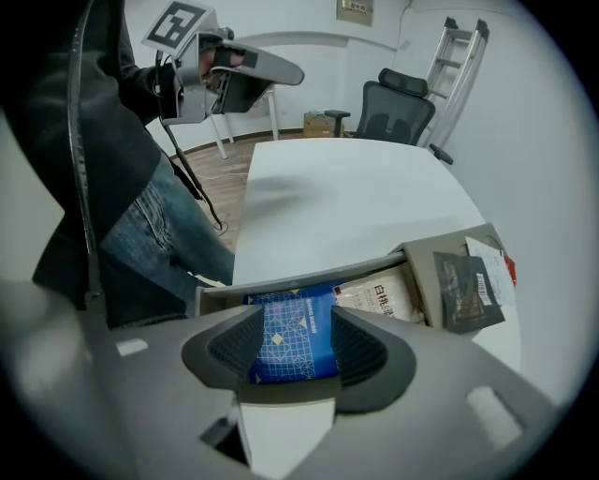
1. depth of point (357, 227)
Roughly is fine.
Somewhere near 20 cm.
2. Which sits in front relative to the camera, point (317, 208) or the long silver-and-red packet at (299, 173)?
No long silver-and-red packet in view, so I can't say.
